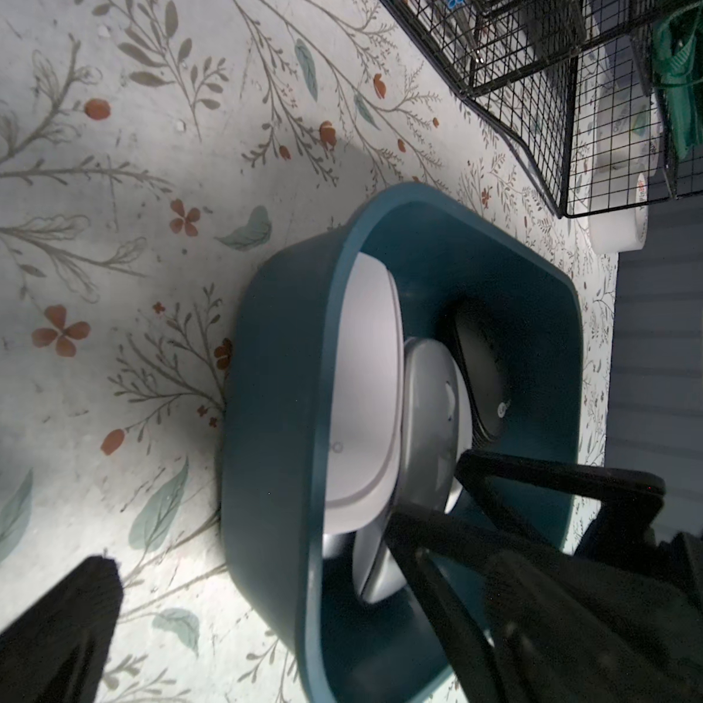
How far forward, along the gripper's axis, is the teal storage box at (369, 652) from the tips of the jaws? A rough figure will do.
approximately 0.02 meters
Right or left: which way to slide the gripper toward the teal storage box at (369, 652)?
right
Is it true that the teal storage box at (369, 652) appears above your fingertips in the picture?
no
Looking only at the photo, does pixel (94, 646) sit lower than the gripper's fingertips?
yes
